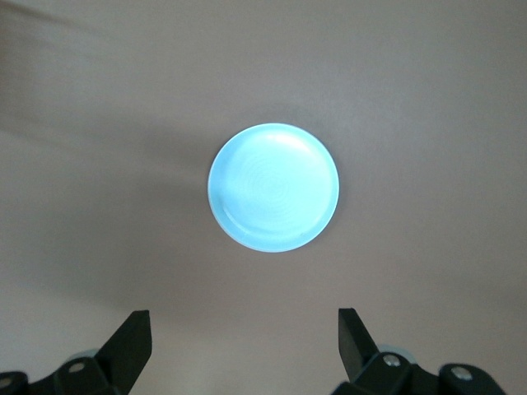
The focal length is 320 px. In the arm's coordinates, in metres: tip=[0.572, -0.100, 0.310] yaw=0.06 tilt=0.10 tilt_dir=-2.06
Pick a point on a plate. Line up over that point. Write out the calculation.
Plate: pixel (273, 185)
Going straight down, the gripper lands at: (266, 197)
Offset right in the image ≈ 0.010 m
Offset up in the image ≈ 0.017 m
Image right, in the arm's axes = (cos(yaw), sin(yaw)) = (cos(0.06), sin(0.06)) = (0.998, 0.060)
Image up, in the arm's axes = (-sin(yaw), cos(yaw)) = (-0.060, 0.998)
Move = offset right × image right + offset up × image up = 0.010 × (0.998, 0.060) + 0.017 × (-0.060, 0.998) = (0.009, 0.018) m
New position = tip + move = (0.572, -0.100) + (0.009, 0.018) = (0.581, -0.082) m
Length of the move = √(0.009² + 0.018²) = 0.02012 m
Already lined up (within 0.02 m)? 0.02012 ≥ 0.02, so no
